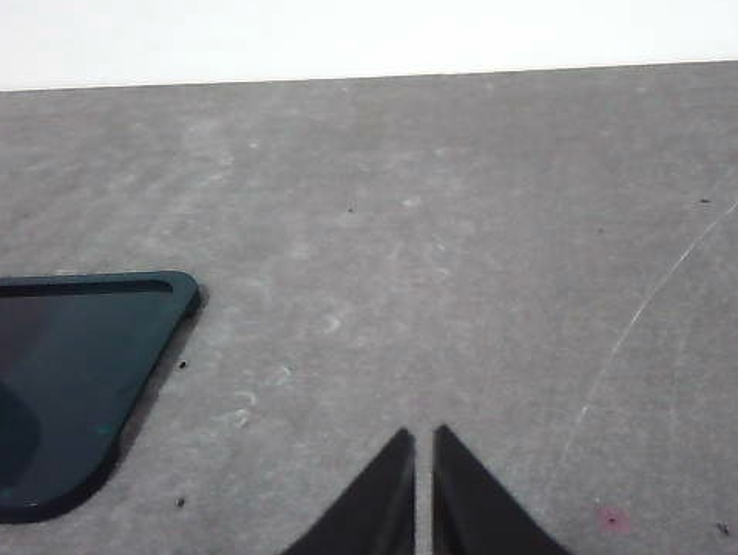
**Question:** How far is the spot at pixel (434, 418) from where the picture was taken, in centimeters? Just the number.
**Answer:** 28.8

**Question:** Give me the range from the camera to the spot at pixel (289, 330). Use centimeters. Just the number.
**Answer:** 35.0

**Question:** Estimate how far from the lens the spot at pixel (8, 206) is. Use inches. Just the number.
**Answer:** 19.8

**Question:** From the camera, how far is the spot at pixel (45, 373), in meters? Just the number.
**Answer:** 0.336

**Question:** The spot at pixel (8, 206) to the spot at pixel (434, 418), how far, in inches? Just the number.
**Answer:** 14.4

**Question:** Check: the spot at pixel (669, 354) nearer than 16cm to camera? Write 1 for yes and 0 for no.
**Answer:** 0

